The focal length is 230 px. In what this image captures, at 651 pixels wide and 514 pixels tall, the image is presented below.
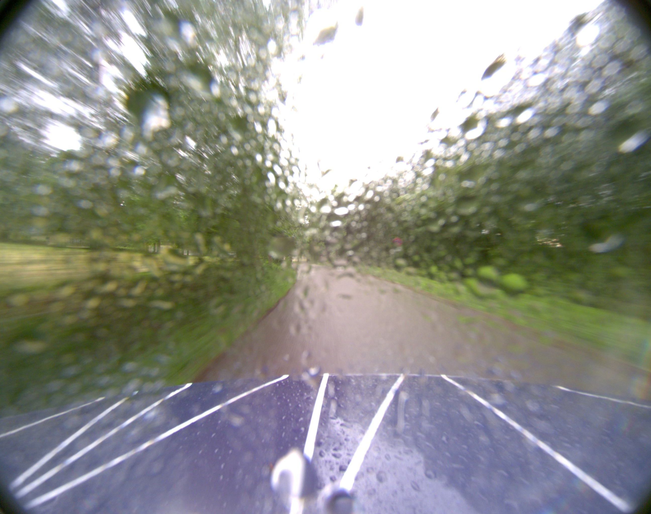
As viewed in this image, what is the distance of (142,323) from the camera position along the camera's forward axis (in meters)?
5.08

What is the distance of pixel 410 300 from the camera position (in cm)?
883

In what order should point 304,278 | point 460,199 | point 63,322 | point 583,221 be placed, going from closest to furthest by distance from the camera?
point 63,322 → point 583,221 → point 460,199 → point 304,278

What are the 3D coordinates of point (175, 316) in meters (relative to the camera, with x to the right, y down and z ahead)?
(-4.03, 1.52, 6.09)

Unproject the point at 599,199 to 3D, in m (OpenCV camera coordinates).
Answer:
(10.70, -2.36, 8.95)

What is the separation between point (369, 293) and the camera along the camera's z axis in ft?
34.1

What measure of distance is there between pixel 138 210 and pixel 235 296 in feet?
160

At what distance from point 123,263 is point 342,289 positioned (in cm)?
1796

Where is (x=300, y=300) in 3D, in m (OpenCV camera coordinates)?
(-1.06, 1.61, 9.01)

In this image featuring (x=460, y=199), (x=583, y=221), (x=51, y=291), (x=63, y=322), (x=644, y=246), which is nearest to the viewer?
(x=63, y=322)

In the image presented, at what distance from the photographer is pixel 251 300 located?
31.2 feet

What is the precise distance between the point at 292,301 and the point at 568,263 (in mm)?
11163

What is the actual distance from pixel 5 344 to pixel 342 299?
309 inches

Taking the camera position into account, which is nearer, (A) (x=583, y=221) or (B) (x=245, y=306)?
(B) (x=245, y=306)

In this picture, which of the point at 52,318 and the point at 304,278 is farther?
the point at 304,278

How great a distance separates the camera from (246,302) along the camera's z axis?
9.09 metres

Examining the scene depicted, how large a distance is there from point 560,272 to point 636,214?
2832 millimetres

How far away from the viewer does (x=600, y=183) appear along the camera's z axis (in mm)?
9014

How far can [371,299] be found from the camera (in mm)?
9004

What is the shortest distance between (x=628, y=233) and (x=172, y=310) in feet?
49.0

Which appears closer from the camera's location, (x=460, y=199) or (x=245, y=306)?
(x=245, y=306)

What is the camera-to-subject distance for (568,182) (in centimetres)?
1146

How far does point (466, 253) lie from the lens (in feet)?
59.3
